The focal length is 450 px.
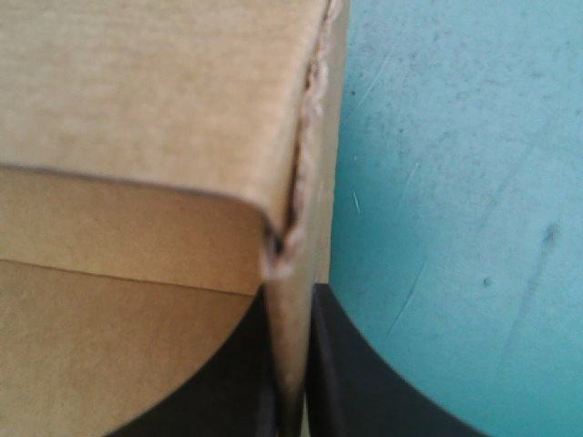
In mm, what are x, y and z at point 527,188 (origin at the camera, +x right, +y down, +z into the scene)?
(115, -4, 220)

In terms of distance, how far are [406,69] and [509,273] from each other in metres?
0.113

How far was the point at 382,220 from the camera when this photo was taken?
0.764 feet

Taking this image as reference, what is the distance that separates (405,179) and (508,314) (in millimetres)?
84

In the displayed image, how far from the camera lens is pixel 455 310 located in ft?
0.755

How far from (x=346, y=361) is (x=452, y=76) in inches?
7.08

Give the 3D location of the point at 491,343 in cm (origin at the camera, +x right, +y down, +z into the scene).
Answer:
(10.1, 7.4, 22.8)

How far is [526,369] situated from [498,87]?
0.459 feet

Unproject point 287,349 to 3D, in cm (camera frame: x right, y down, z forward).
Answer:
(-0.1, 3.0, 9.0)

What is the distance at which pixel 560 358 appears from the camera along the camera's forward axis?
0.732 ft

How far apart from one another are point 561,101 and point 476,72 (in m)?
0.041

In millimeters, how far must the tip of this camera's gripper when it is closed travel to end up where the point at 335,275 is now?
120

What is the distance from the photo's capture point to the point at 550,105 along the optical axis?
21.5 centimetres

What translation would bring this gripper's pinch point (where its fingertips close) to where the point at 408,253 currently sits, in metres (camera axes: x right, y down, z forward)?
(0.059, -0.003, 0.110)

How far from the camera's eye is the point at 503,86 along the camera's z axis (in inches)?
8.59

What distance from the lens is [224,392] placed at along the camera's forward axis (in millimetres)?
70

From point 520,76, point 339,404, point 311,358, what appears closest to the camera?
point 339,404

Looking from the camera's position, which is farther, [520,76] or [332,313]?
[520,76]

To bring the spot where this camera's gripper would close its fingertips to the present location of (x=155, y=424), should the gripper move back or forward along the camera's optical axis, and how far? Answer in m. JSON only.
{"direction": "back", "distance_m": 0.062}

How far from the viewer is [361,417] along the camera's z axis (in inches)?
2.51

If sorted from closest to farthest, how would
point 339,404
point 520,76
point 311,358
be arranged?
point 339,404
point 311,358
point 520,76

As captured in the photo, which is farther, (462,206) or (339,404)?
(462,206)

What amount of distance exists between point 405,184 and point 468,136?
38 mm

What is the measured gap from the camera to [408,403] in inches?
2.69

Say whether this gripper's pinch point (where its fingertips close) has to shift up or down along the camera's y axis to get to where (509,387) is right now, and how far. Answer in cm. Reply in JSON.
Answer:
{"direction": "down", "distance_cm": 6.4}

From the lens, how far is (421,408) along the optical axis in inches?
2.64

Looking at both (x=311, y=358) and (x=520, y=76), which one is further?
(x=520, y=76)
